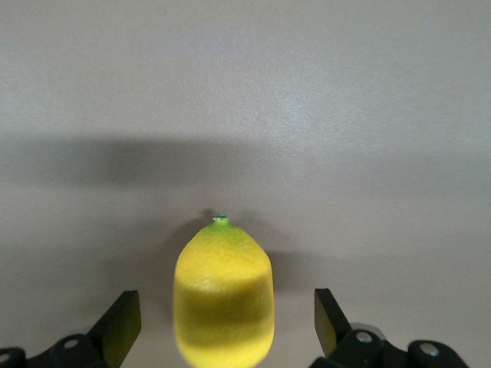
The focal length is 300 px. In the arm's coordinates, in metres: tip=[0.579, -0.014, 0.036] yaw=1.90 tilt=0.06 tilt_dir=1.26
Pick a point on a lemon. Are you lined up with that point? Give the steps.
Lemon: pixel (224, 302)
Spot straight below the gripper: (227, 293)
Gap right in the image ~ -0.002 m
Gap up in the image ~ 0.007 m, ignoring height (the point only appears below the landing spot because of the viewpoint)
Image right, in the arm's axes = (cos(yaw), sin(yaw)) = (cos(1.90), sin(1.90)) = (-0.323, 0.946)
Image up, in the arm's axes = (-sin(yaw), cos(yaw)) = (-0.946, -0.323)
Move = gap right * image right + gap up * image up = -0.002 * (-0.323, 0.946) + 0.007 * (-0.946, -0.323) = (-0.006, -0.004) m
New position = tip + move = (0.579, -0.014) + (-0.006, -0.004) = (0.573, -0.018) m
Length of the move = sqrt((-0.006)**2 + (-0.004)**2) = 0.007 m
Lined up (within 0.02 m)? 0.007 < 0.02, so yes
